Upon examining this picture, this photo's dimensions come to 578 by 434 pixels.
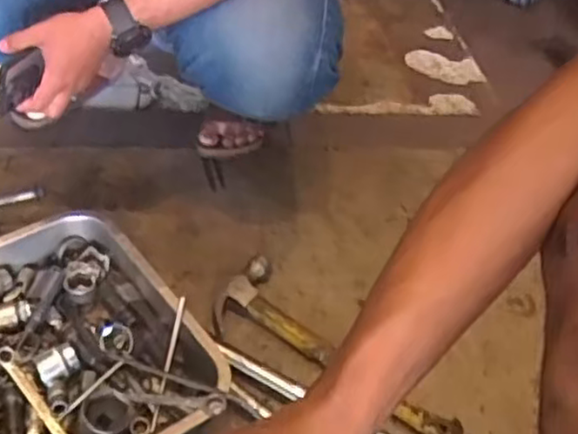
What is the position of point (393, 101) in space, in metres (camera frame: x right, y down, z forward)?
(0.188, -0.214, 1.280)

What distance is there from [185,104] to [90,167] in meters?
0.255

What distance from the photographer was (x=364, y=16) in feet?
5.132

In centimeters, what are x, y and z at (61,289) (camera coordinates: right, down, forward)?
(-28.5, 9.1, 83.9)

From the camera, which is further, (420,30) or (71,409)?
(420,30)

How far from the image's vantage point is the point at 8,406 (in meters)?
0.722

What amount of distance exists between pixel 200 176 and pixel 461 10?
851 mm

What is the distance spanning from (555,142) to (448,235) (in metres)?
0.069

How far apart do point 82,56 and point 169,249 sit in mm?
314

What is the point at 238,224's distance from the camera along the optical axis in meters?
1.001

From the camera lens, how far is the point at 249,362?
31.52 inches

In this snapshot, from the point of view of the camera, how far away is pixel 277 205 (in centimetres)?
104.7

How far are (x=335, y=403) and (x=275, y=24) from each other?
0.539 metres

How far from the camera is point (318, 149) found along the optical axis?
113.8cm

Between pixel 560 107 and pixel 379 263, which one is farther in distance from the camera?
pixel 379 263

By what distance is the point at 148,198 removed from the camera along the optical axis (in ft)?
3.427

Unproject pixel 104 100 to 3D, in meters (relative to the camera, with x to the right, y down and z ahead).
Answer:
(-0.353, -0.223, 1.270)

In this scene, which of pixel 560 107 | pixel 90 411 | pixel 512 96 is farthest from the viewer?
pixel 512 96

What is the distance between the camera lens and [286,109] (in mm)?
873

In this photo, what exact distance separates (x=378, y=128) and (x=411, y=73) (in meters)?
0.221

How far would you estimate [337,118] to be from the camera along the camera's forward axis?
4.006 feet

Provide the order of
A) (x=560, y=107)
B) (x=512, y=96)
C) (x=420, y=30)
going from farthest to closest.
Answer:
1. (x=420, y=30)
2. (x=512, y=96)
3. (x=560, y=107)

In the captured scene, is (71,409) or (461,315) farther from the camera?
(71,409)
